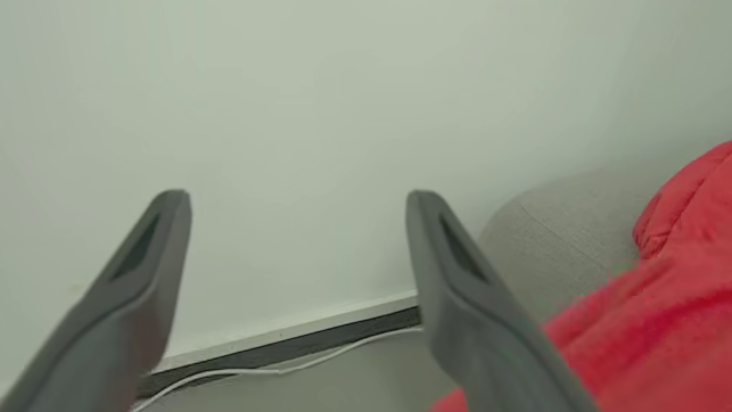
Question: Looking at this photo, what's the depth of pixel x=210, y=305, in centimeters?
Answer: approximately 68.3 centimeters

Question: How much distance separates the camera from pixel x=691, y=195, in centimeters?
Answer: approximately 48.4 centimeters

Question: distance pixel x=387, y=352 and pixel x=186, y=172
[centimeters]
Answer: approximately 40.0 centimeters

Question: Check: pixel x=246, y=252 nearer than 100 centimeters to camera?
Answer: yes

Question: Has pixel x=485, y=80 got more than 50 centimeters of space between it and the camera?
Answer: yes

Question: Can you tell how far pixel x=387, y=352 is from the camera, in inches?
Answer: approximately 31.8 inches

